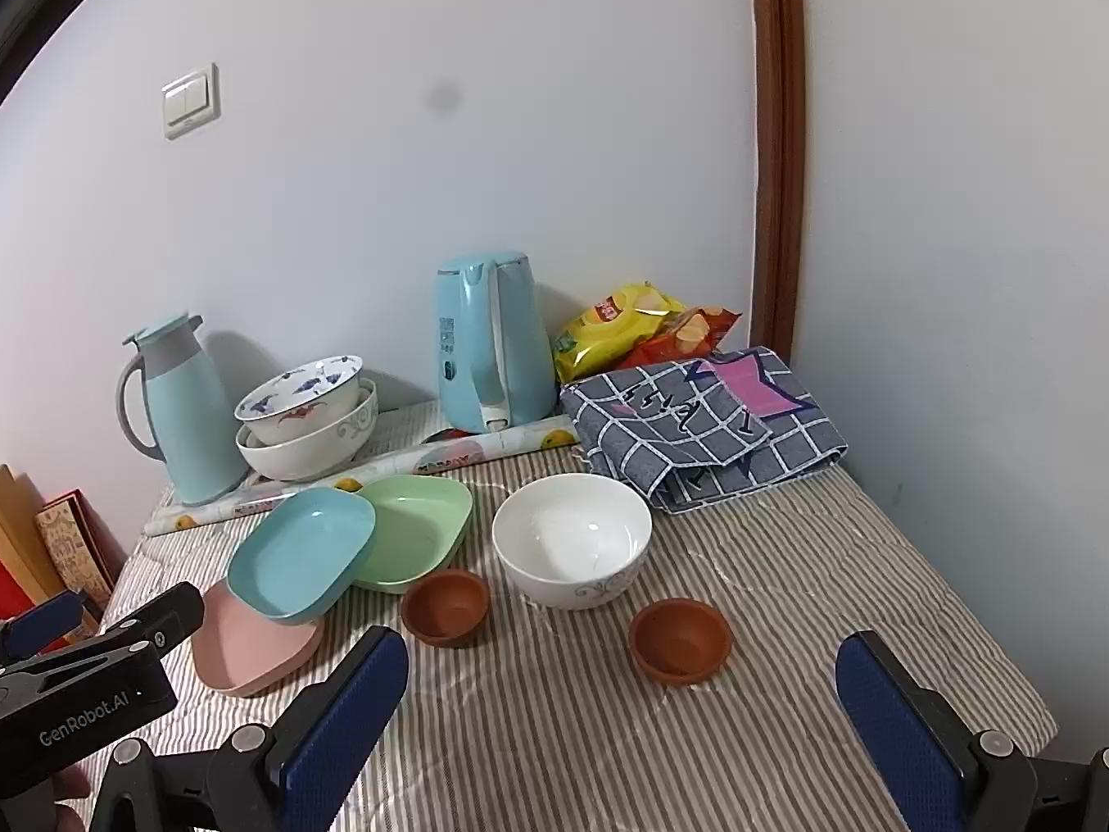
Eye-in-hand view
The blue electric kettle at (496, 363) and the green plate at (423, 515) sit about 16.8cm from each other.
The blue plate at (296, 563) is at a depth of 38.3cm.
For the white bowl at (569, 537), the width is 11.9cm.
